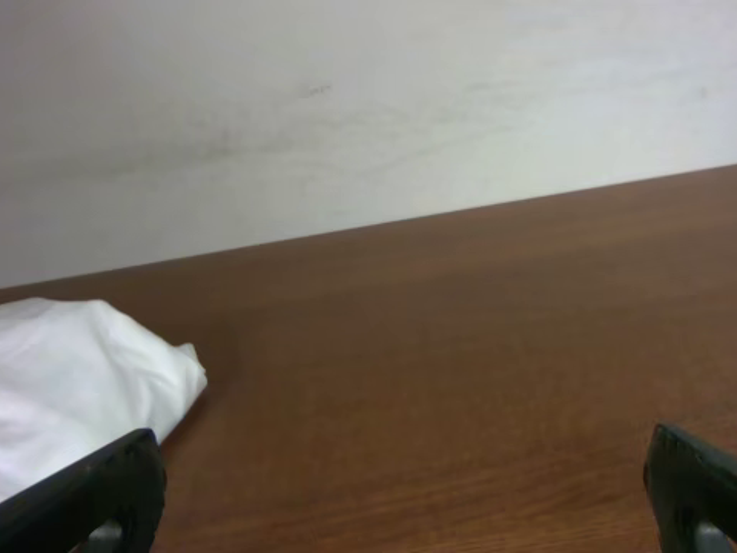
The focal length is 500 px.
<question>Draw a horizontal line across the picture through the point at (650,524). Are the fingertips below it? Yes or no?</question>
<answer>no</answer>
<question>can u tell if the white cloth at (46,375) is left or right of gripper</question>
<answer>left</answer>
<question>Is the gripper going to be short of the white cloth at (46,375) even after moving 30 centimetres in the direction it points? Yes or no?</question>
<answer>no</answer>
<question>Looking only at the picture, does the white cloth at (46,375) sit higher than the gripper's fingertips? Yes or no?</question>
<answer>yes</answer>
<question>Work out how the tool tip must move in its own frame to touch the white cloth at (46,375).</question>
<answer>22.7 centimetres to the left, 11.9 centimetres down and 18.0 centimetres forward</answer>
